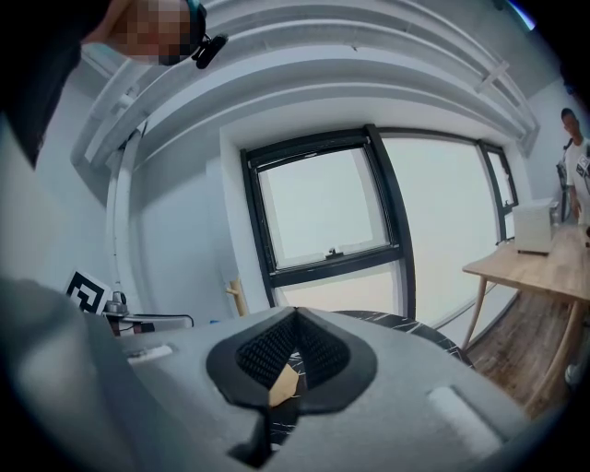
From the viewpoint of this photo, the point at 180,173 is 61.8 centimetres away.
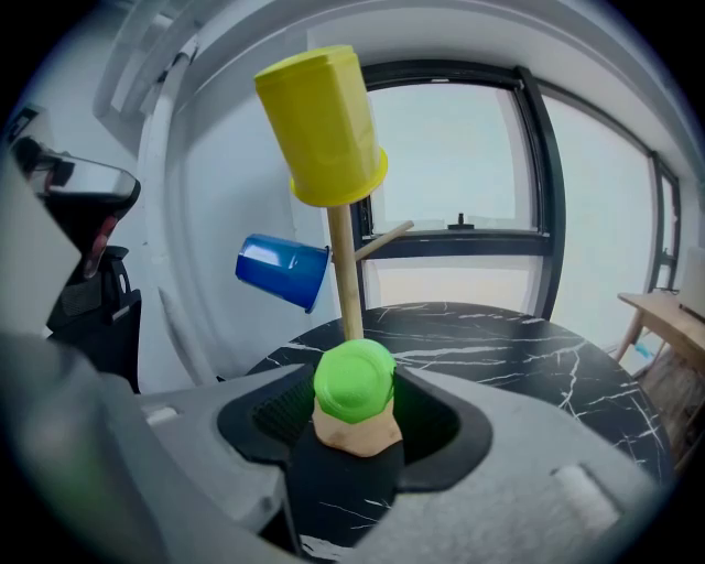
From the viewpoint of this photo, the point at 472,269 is 66.6 centimetres away.
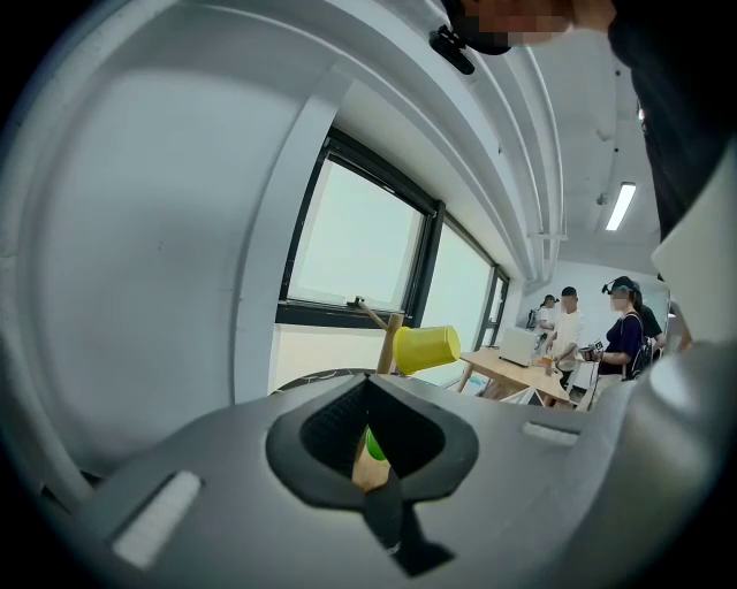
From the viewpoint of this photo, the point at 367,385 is 9.8 centimetres away.
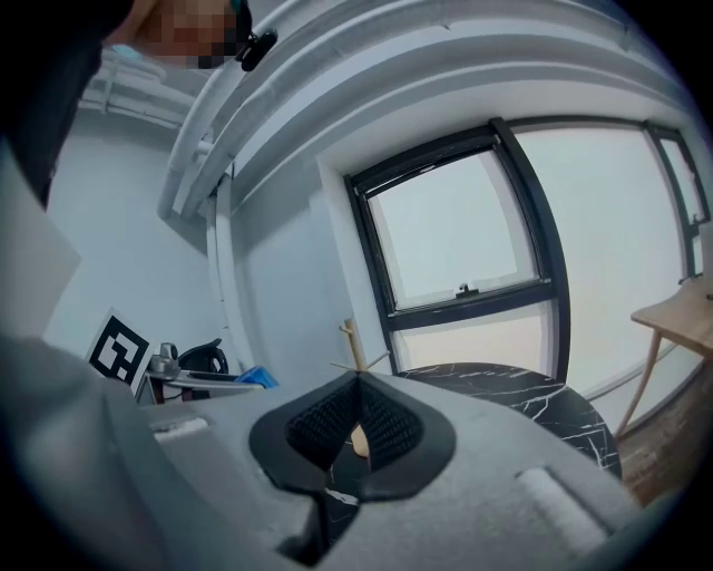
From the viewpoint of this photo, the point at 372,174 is 88.1 centimetres away.
